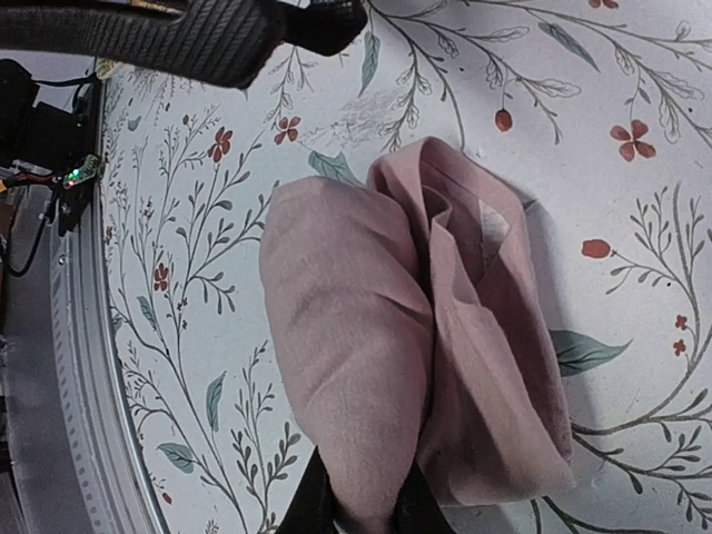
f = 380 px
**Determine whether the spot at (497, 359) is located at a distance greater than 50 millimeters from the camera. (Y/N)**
Y

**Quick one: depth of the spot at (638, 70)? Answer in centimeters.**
8.7

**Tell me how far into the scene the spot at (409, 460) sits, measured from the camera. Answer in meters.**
0.072

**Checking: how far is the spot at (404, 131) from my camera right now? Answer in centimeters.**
12.7

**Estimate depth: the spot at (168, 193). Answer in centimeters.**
19.7

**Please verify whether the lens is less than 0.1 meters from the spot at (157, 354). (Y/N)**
N

